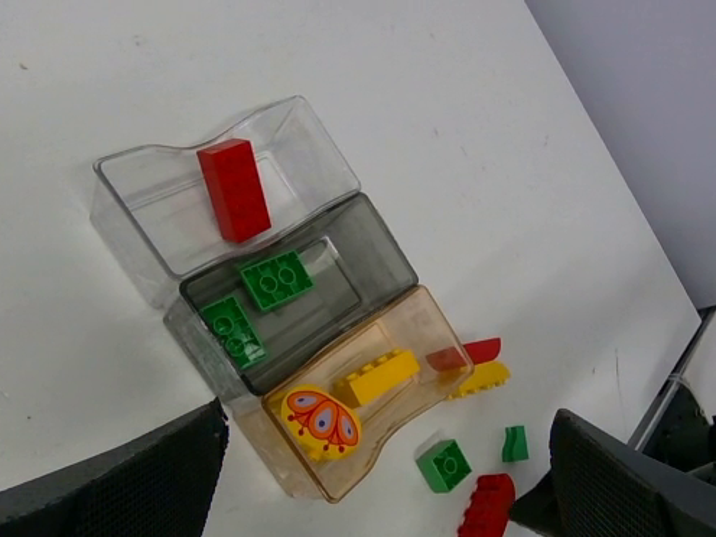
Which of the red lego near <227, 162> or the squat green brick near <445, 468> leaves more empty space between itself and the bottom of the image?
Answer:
the red lego
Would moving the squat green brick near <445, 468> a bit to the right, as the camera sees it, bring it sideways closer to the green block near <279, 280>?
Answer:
no
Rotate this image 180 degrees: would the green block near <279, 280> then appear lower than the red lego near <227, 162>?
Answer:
no
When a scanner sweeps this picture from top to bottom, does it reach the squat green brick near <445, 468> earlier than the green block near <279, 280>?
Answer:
no
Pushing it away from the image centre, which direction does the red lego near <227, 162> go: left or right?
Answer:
left
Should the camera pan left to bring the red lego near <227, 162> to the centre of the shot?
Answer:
yes
